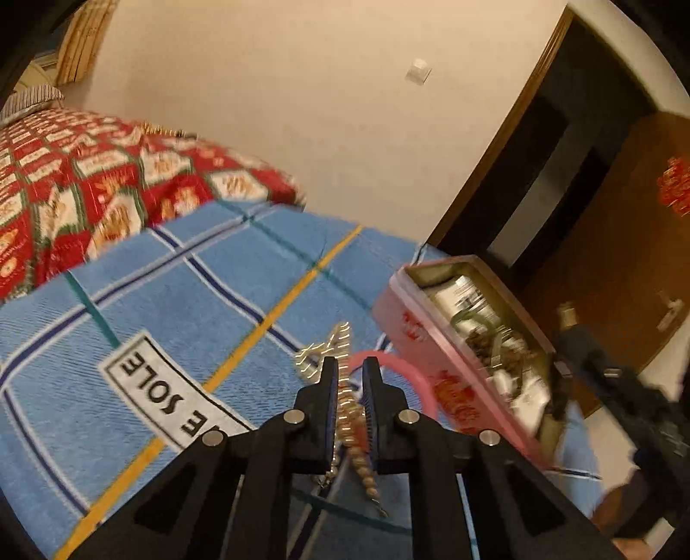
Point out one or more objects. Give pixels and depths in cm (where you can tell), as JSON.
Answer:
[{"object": "blue towel", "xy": [181, 302], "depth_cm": 13.7}, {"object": "gold chain", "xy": [345, 403]}]

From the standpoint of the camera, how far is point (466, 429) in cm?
15.9

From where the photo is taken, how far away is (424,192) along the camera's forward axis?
1.146 metres

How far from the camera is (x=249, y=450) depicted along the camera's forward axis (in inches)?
2.68

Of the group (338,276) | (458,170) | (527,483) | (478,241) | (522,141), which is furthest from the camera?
(478,241)

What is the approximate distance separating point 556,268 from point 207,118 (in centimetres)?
218.3

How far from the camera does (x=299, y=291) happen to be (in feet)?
0.638

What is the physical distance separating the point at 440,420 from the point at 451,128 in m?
1.203

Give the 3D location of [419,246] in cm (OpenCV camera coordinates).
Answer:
(9.5, -6.7, 34.0)

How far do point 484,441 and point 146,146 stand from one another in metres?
0.477

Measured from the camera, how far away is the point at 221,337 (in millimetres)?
141

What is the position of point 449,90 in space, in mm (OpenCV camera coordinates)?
(444, -901, 831)

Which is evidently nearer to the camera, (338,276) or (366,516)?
(366,516)

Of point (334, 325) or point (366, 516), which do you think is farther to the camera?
point (334, 325)

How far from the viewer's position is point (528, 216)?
7.890ft

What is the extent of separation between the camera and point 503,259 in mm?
2800

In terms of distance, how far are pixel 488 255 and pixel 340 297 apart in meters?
3.147

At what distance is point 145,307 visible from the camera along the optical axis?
0.119 meters
